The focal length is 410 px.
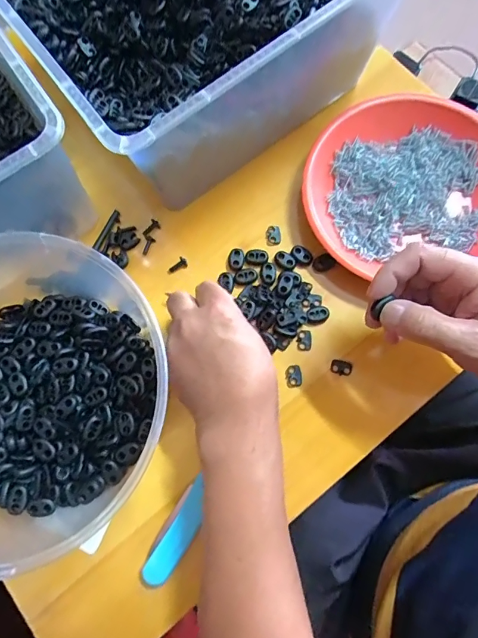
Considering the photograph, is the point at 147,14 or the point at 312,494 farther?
the point at 147,14

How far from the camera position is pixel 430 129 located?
0.398 m

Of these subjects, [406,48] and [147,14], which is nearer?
[147,14]

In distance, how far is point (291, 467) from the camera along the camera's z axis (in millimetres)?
353

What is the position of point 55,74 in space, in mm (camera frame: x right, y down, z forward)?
(-126, -169, 284)

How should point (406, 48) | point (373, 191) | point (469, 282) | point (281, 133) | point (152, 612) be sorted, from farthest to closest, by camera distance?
point (406, 48) → point (281, 133) → point (373, 191) → point (152, 612) → point (469, 282)

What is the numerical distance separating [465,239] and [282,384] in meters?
0.216

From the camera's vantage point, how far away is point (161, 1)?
15.73 inches

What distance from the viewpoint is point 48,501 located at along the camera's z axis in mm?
330

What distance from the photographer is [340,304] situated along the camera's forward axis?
37.9cm

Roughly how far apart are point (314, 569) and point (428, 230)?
32.3 cm

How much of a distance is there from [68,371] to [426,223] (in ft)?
1.146

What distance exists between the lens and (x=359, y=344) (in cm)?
37.2

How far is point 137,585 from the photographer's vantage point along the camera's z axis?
0.336 m

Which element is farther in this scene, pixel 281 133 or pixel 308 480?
pixel 281 133

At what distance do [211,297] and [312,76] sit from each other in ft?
0.768

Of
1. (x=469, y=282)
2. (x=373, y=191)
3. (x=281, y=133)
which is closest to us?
(x=469, y=282)

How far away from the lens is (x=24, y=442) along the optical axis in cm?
34.1

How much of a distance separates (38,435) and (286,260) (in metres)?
0.264

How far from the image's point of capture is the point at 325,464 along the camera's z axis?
0.352 meters

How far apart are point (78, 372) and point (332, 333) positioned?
0.747 ft

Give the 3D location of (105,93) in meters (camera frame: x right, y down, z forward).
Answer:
(-0.126, -0.213, 0.390)

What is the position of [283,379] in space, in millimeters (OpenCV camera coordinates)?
(40, 54, 368)
